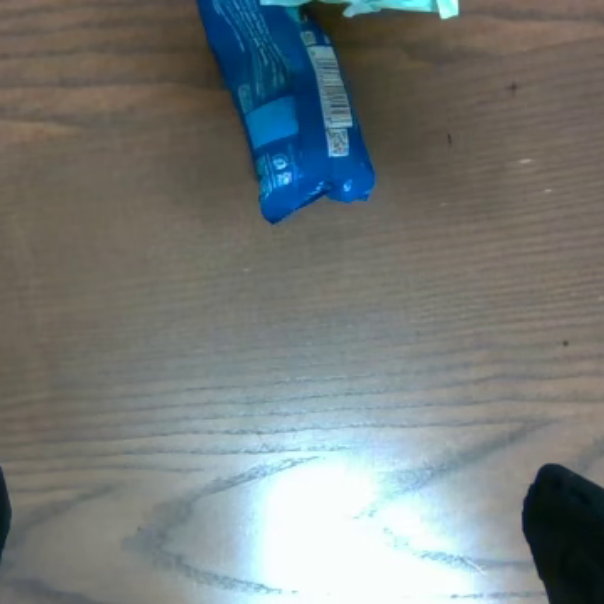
From the fingertips, the distance to the barcode at 322,59 comes to 19.6 cm.
Distance from the fingertips to the blue packet at 270,47: 19.9 cm.
